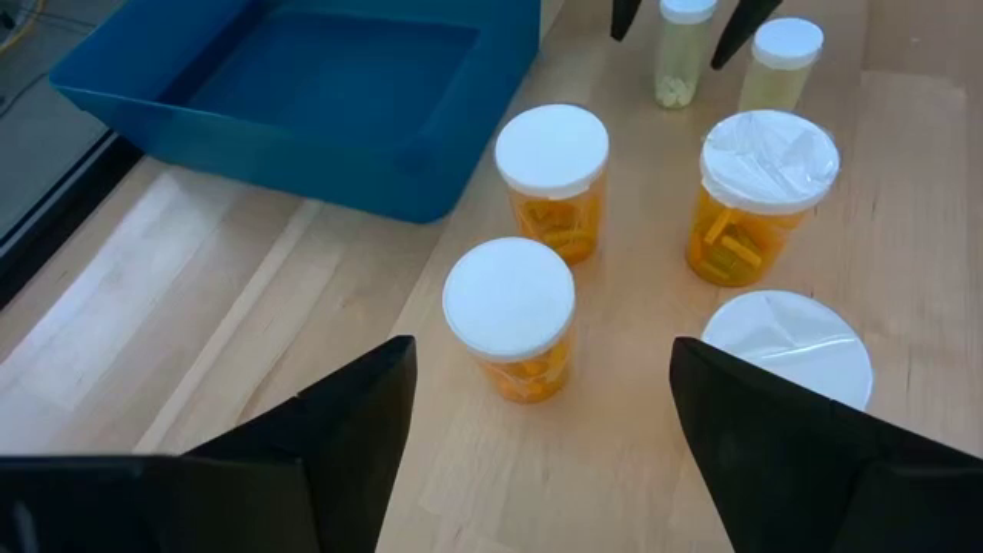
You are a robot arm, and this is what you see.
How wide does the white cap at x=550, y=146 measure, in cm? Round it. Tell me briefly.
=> Approximately 4 centimeters.
